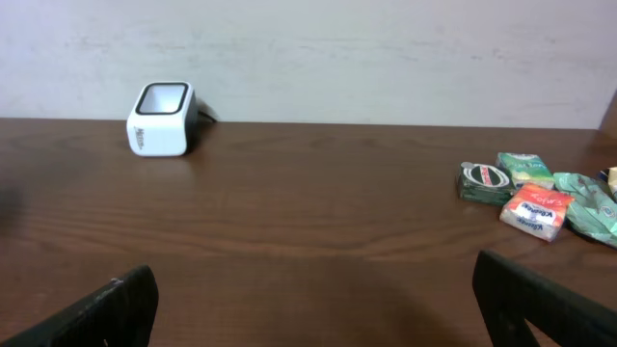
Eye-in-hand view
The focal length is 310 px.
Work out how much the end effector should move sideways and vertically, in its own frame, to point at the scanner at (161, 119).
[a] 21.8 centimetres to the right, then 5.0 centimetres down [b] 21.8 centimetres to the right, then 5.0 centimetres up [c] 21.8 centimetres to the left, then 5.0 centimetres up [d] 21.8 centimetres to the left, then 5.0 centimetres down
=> d
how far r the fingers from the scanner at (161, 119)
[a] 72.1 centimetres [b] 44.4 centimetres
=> b
